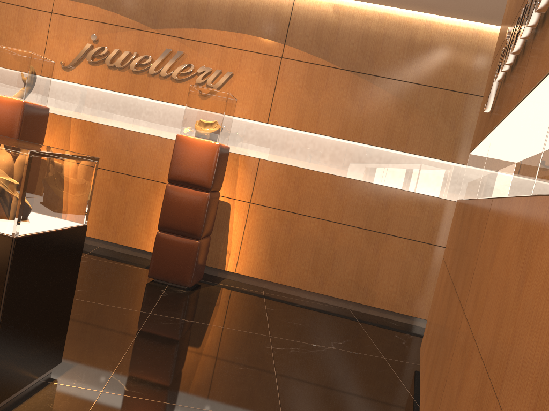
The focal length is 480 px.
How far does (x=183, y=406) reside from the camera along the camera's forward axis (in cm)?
258

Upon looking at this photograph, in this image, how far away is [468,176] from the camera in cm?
359

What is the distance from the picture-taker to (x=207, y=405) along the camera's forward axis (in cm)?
265

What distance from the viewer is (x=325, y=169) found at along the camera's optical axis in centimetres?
530

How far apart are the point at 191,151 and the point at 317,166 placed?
1.46 metres

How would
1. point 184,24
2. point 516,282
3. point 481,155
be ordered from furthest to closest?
point 184,24
point 481,155
point 516,282

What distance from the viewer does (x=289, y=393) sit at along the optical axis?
301cm

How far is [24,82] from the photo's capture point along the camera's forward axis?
485 centimetres

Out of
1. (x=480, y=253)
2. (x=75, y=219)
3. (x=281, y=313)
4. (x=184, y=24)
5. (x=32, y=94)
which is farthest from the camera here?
(x=184, y=24)

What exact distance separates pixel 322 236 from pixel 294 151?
101 centimetres

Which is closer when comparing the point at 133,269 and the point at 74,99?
the point at 133,269

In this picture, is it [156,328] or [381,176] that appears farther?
[381,176]

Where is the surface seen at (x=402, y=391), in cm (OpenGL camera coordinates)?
(93, -135, -343)

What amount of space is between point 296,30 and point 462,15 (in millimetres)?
1726

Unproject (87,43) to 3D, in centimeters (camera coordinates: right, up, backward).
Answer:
(-217, 188, -551)

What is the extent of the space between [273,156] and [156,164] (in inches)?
54.0

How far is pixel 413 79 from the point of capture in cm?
514

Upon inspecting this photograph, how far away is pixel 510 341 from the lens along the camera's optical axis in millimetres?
1170

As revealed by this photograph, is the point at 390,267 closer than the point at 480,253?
No

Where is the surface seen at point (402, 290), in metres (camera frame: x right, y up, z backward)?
(1.42, -0.94, -5.26)

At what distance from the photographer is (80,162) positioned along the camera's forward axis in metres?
2.39

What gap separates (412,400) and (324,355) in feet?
2.51

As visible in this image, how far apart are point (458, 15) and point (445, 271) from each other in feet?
9.33
